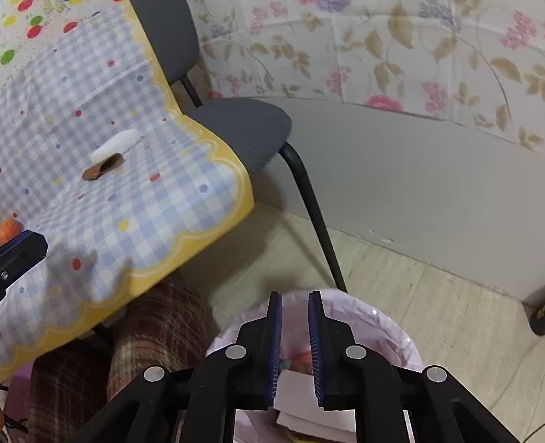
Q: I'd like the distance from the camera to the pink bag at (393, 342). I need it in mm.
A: The camera is 284 mm from the pink bag at (393, 342).
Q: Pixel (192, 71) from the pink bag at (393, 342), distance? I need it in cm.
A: 85.0 cm or so.
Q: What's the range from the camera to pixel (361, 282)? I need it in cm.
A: The depth is 65.6 cm.
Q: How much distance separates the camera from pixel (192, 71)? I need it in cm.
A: It's 70.3 cm away.
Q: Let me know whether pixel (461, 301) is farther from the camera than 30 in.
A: No
